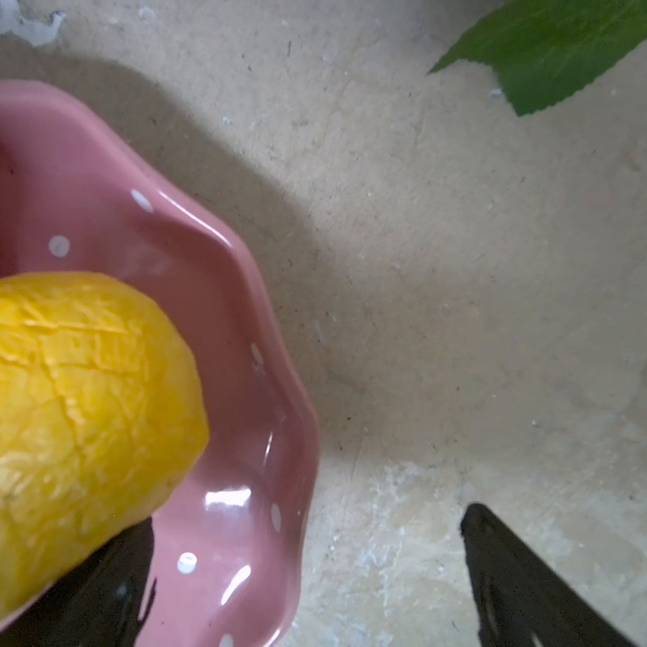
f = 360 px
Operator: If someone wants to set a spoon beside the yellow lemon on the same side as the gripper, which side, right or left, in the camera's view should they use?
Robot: right
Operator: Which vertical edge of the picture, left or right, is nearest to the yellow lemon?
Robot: left
